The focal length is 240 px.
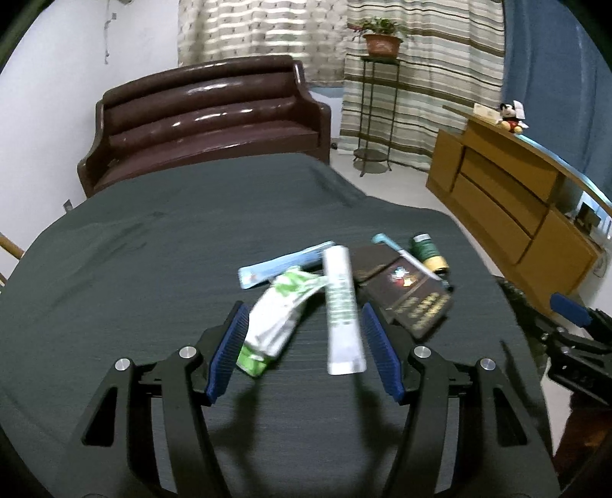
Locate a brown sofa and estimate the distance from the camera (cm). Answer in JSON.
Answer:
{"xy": [207, 119], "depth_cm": 155.0}

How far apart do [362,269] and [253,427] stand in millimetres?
140

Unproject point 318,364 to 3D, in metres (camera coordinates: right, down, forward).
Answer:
(0.008, 0.079, 0.147)

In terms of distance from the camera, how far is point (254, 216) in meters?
0.28

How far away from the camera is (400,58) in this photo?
1.37 metres

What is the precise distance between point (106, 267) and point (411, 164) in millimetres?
2185

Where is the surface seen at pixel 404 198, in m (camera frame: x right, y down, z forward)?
(0.667, -0.339, 1.501)

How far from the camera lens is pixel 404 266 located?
0.18 m

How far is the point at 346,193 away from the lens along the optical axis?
405 mm

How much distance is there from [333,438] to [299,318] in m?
0.09

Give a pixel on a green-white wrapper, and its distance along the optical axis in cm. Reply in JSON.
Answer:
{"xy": [275, 314], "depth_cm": 14.9}

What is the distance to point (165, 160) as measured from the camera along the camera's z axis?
124.7 cm

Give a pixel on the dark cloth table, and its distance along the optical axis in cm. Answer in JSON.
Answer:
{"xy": [153, 268], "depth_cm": 20.8}

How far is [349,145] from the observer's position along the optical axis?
6.716ft

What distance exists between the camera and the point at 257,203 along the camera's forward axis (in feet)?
1.11

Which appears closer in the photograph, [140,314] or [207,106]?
[140,314]

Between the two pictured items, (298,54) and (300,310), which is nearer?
(300,310)

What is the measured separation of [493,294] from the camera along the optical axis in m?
0.18

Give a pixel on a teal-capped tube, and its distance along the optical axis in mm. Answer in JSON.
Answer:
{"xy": [403, 253], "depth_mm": 203}

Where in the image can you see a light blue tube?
(283, 264)

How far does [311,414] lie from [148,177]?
0.54 metres

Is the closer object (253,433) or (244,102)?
(253,433)

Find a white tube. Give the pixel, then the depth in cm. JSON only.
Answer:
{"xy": [342, 307], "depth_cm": 16.0}
